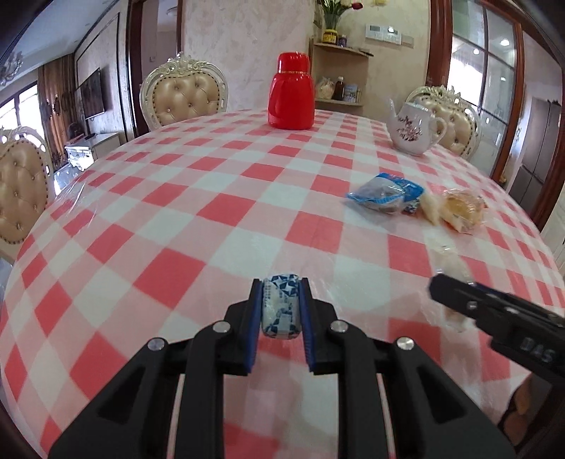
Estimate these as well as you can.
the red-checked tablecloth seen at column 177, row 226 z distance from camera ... 0.231 metres
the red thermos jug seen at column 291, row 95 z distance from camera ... 0.502 metres
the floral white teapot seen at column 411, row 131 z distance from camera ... 0.454 metres
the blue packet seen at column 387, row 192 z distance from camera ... 0.243 metres
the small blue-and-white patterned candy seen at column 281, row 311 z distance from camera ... 0.105 metres
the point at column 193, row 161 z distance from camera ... 0.378 metres
